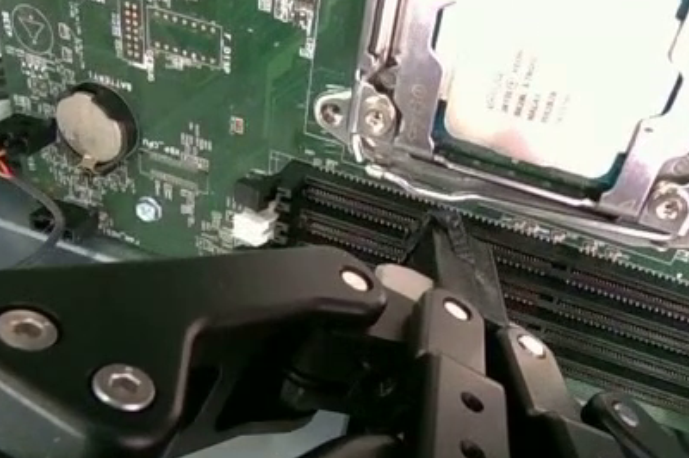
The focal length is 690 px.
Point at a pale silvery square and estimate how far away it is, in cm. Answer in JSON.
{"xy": [583, 55], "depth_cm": 13.8}
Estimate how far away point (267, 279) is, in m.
0.103
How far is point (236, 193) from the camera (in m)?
0.169
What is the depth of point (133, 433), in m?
0.069
